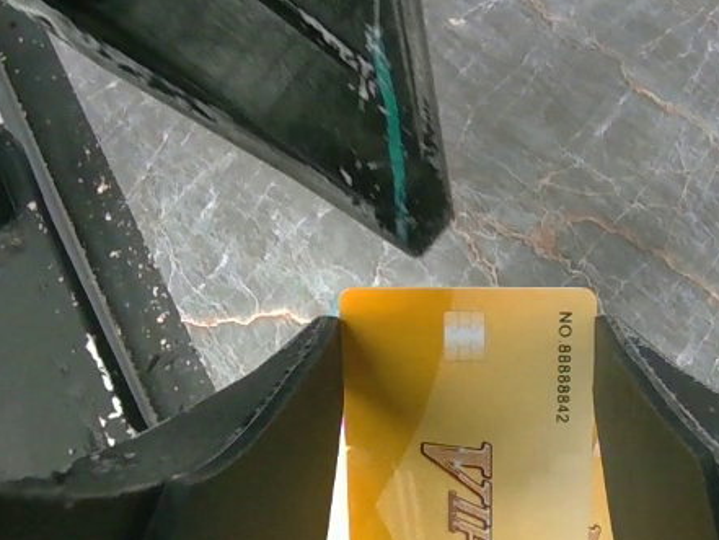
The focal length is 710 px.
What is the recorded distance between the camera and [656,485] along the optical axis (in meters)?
0.091

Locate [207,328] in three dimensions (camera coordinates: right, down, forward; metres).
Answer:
(-0.058, 0.023, 0.290)

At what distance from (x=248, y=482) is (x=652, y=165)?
0.213 meters

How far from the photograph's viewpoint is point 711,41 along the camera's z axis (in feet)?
0.833

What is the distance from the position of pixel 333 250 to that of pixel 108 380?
0.103 meters

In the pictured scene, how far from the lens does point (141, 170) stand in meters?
0.324

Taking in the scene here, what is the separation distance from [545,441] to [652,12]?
19.9 cm

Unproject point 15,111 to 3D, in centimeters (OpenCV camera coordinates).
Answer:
(-16.0, -7.5, 36.2)

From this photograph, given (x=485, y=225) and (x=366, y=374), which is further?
(x=485, y=225)

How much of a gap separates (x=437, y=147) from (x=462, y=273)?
13.5cm

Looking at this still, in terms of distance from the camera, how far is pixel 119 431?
0.289m

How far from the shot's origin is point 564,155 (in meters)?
0.261

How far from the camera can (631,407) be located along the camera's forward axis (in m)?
0.105

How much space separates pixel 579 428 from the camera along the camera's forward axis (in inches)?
5.75

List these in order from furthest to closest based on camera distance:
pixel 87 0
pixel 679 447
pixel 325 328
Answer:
pixel 325 328
pixel 87 0
pixel 679 447

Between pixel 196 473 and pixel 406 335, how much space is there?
82 mm

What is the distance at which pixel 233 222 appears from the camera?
0.987ft

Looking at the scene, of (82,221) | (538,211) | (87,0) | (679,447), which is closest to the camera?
(679,447)

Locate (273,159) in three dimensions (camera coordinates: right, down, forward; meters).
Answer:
(-0.015, -0.020, 0.128)

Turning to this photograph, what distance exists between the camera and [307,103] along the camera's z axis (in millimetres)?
125

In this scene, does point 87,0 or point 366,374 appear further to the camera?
point 366,374

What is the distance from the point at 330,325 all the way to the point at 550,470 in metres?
0.057
